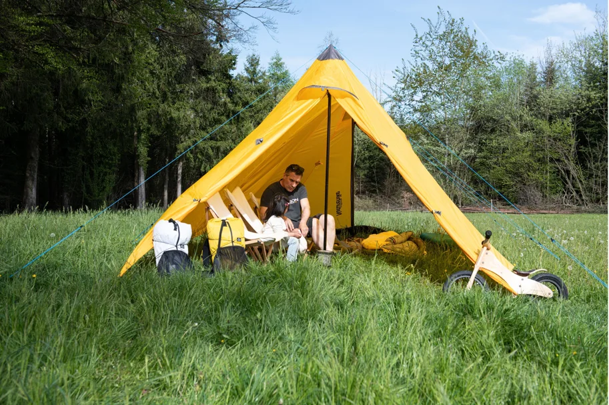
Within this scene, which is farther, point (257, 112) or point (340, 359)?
point (257, 112)

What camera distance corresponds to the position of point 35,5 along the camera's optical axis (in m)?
6.47

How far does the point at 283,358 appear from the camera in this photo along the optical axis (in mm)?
2020

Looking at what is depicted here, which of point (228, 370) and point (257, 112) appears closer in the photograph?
point (228, 370)

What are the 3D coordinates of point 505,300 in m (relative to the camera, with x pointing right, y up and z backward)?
(1.23, -0.60, -2.72)

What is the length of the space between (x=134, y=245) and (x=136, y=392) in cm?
328

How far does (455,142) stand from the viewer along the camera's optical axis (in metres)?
18.8

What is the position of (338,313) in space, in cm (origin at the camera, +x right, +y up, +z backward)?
(20, -65, -259)

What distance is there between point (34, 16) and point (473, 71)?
52.7 ft

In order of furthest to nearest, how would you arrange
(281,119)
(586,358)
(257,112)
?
(257,112) → (281,119) → (586,358)

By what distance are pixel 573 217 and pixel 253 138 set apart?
484 inches

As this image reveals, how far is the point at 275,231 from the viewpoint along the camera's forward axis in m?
4.52

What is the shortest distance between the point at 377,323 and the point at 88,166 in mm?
14408

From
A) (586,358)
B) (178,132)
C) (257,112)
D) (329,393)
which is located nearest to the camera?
(329,393)

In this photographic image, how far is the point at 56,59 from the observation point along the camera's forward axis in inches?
271

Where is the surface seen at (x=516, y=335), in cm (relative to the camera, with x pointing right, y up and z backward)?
(111, -70, -234)

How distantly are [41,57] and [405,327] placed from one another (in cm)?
727

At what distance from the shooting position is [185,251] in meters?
3.74

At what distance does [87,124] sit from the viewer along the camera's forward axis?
12336 mm

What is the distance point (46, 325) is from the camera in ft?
7.39

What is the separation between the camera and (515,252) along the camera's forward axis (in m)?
4.91

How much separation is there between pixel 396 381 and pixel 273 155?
370 cm

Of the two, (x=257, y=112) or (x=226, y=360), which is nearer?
(x=226, y=360)
